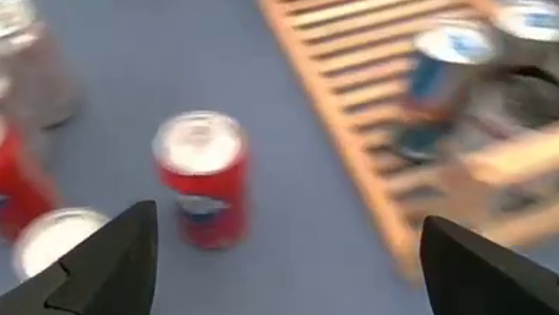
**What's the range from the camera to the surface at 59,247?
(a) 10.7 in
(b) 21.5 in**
(a) 10.7 in

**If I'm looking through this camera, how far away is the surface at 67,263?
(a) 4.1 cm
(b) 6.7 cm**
(b) 6.7 cm

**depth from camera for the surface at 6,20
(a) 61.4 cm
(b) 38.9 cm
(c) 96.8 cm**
(b) 38.9 cm

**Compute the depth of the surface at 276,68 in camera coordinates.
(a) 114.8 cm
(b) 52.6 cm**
(b) 52.6 cm

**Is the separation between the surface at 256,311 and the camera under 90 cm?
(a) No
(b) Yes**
(b) Yes

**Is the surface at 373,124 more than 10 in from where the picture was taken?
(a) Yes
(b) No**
(a) Yes

